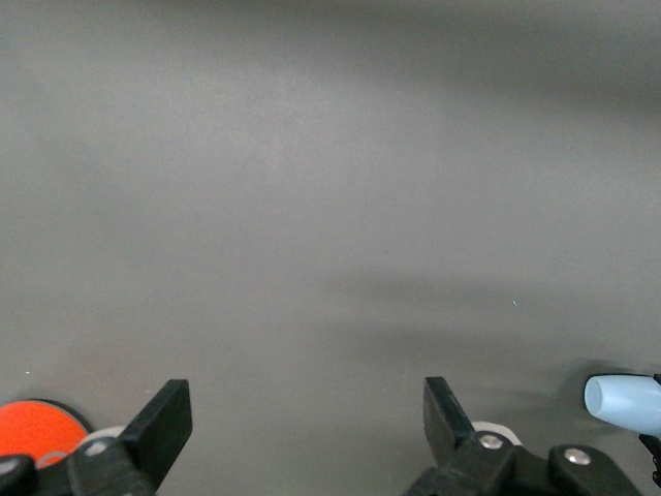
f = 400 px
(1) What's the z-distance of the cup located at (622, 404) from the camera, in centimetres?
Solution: 52.0 centimeters from the camera.
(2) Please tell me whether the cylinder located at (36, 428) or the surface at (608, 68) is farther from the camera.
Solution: Probably the cylinder located at (36, 428).
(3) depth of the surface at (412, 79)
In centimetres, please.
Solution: Approximately 50.5 centimeters.
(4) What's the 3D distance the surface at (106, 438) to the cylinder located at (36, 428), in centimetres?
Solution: ~62.9 centimeters
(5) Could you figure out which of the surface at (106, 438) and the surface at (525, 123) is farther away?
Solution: The surface at (525, 123) is the more distant one.
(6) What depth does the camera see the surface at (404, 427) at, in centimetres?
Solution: Roughly 58.9 centimeters from the viewpoint.
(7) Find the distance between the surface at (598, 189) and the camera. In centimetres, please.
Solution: The surface at (598, 189) sits about 52.1 centimeters away.
